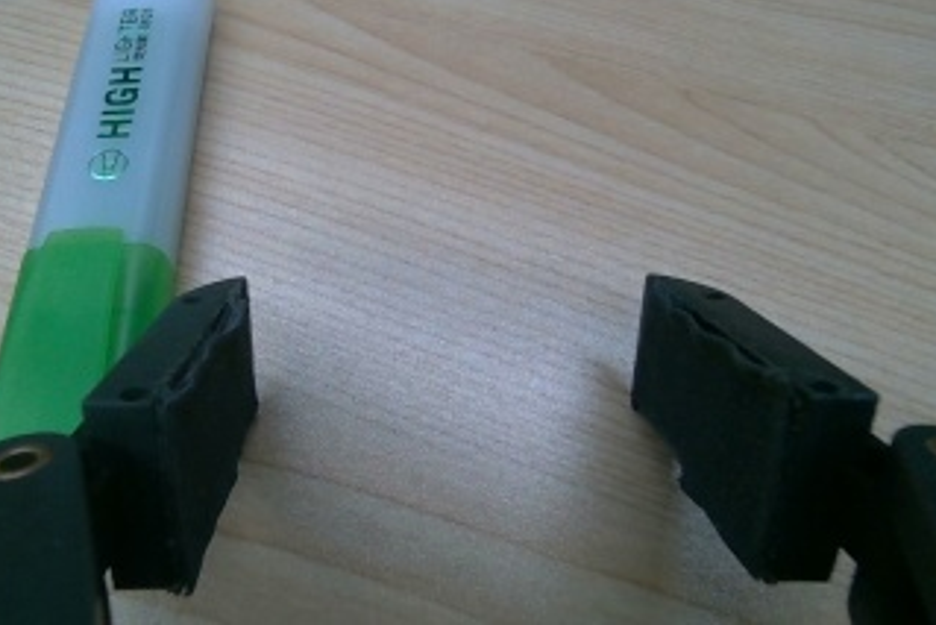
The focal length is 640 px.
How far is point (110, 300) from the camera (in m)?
0.10
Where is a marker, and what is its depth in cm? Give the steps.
Position in the image: (92, 294)
Edges: (44, 193), (180, 230)
Size in pixels = sqrt((180 - 44)**2 + (230 - 193)**2) = 141 px
Real size ~ 2.4 cm
Distance from the camera = focal length * real size / size in pixels = 640 * 2.4 / 141 = 10.9 cm
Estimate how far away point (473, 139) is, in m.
0.14
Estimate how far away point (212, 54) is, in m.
0.15
